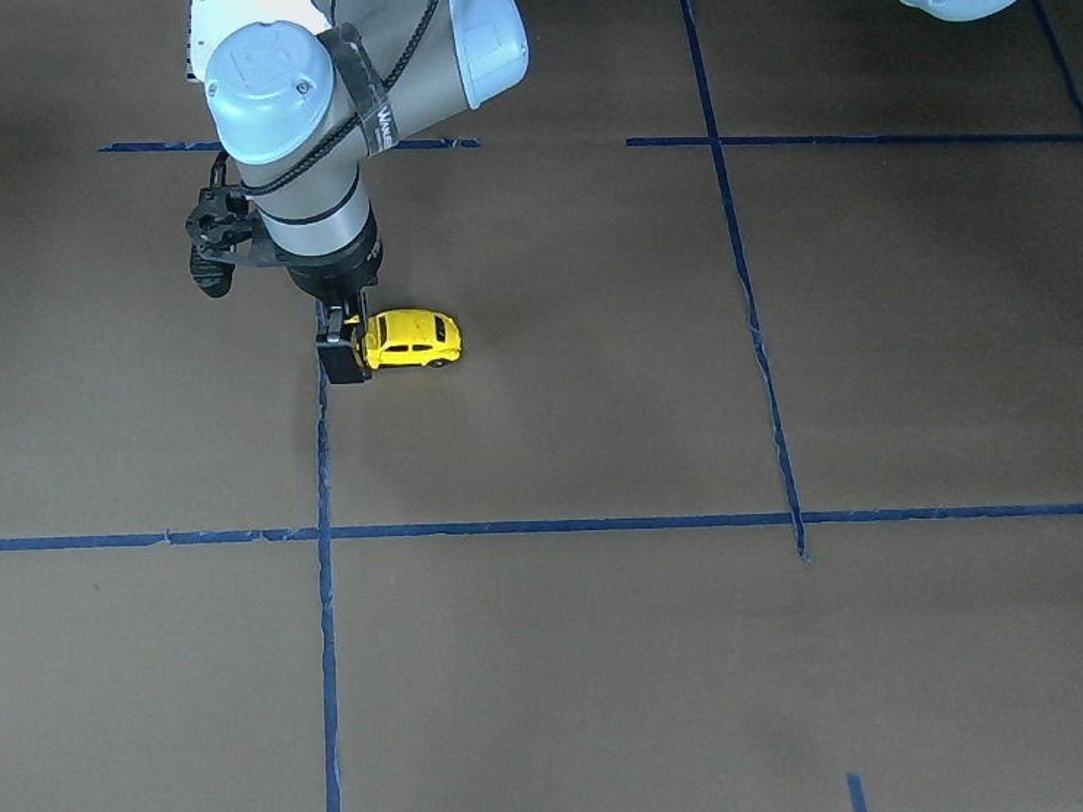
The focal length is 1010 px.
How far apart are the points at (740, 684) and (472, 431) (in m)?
0.297
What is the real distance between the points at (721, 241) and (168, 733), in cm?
66.8
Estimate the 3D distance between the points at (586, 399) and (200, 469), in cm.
34.1
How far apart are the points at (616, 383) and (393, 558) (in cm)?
26.0
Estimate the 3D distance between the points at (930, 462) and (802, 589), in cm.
17.5
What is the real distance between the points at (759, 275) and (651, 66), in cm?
26.5
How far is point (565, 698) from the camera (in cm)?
78.8
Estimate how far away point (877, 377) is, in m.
0.917
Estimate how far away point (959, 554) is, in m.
0.849
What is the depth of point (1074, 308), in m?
0.960
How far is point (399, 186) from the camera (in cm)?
97.5
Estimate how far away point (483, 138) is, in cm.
100.9
